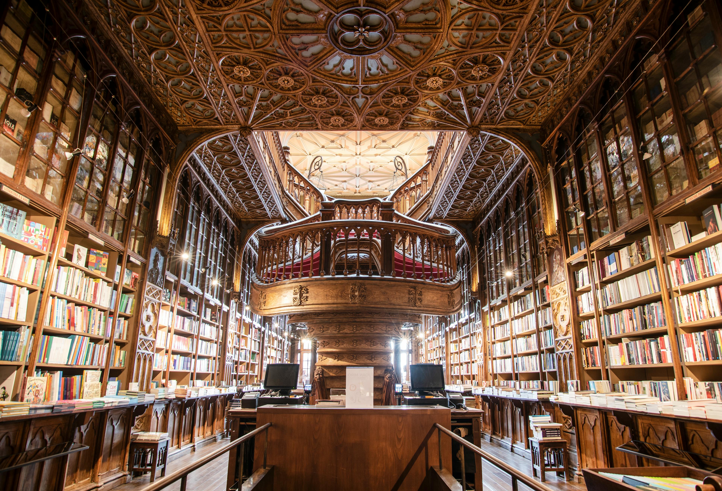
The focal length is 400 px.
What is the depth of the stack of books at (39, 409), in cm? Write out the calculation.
Edges: (29, 408), (53, 408)
Actual size ≈ 18.5 cm
Size in the image = 53 − 29 = 24 px
Depth = focal length × actual size ÷ size in the image = 400 × 18.5 ÷ 24 = 308.3 cm
